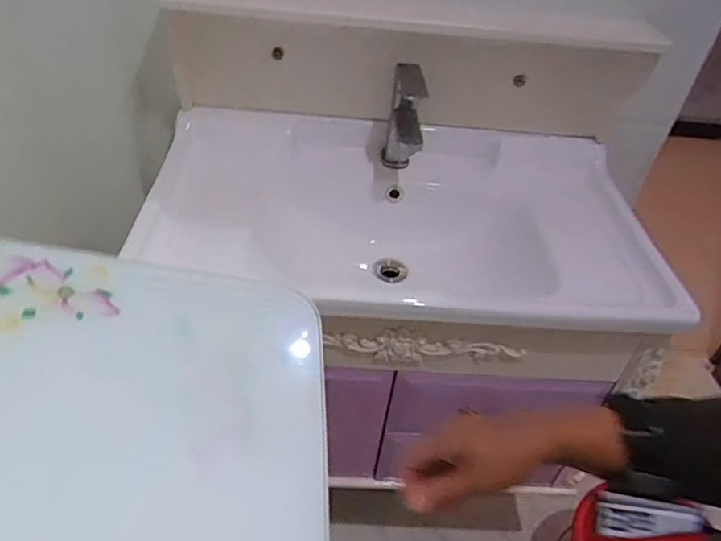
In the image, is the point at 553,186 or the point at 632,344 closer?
the point at 632,344

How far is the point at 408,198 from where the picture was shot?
102.2 centimetres

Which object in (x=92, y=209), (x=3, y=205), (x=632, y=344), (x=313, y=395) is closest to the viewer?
(x=313, y=395)

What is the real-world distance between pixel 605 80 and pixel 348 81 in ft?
1.420

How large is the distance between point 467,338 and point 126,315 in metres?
0.446

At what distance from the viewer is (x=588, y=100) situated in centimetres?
97.9

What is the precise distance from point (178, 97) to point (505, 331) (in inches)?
27.21

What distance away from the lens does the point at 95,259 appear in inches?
24.83

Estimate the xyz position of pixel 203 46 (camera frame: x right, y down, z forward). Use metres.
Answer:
(-0.253, -0.363, 0.906)

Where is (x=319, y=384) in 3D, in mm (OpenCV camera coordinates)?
(-43, 119, 584)

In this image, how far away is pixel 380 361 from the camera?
2.689 ft

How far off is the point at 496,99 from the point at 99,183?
72.4cm

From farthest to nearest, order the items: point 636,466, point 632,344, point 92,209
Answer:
point 92,209 → point 632,344 → point 636,466

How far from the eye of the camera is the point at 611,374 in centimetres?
84.9

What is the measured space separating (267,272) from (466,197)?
0.393 meters

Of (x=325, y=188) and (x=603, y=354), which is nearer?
(x=603, y=354)

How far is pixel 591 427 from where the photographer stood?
41.5 cm

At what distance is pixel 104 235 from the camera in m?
1.011

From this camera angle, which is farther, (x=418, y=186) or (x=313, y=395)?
(x=418, y=186)

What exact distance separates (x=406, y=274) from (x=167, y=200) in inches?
16.71

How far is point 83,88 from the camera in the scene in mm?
900

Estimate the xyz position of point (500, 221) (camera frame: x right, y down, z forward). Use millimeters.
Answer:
(254, -88, 1014)

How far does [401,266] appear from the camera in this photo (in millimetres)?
1009
